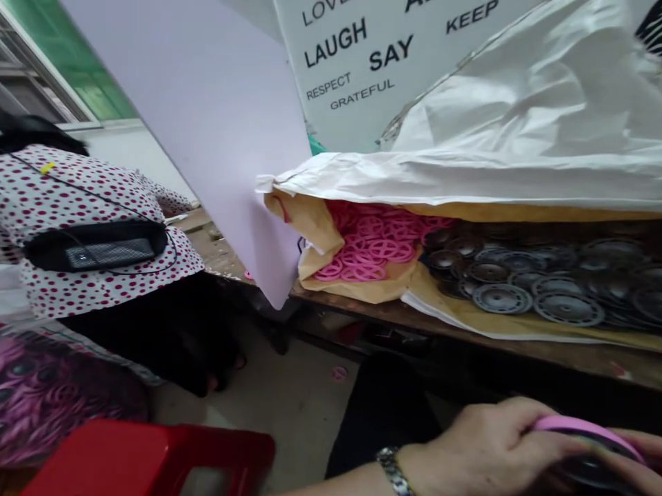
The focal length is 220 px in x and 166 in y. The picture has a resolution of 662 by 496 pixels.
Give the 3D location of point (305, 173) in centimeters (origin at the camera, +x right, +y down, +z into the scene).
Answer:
(-4.0, -15.1, 33.6)

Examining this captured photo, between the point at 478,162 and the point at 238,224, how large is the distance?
1.014 feet

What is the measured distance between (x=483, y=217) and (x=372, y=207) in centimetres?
28.1

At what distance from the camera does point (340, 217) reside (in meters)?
0.62

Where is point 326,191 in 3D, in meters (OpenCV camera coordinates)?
(-0.009, -0.110, 0.328)

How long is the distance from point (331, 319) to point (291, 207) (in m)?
0.86

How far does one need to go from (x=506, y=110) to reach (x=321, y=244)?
59.7cm

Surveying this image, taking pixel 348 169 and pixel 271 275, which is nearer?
pixel 348 169

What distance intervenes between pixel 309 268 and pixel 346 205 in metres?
0.28

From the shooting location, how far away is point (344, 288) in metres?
0.43

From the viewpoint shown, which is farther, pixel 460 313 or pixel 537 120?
pixel 537 120

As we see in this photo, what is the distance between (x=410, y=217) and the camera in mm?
599

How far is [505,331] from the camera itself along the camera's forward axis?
343 mm

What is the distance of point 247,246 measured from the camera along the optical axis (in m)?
0.33

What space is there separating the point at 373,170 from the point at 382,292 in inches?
10.74

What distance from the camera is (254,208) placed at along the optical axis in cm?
36.0

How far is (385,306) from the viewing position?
0.42 m

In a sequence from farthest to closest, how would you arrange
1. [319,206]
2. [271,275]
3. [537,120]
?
[537,120], [319,206], [271,275]

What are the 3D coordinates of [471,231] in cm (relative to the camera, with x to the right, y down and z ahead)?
(27.6, -4.3, 50.4)

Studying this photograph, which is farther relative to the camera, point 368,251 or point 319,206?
point 368,251

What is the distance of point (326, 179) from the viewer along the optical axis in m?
0.34

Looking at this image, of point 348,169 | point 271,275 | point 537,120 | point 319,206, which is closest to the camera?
point 348,169

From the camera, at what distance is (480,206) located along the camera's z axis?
0.37 metres
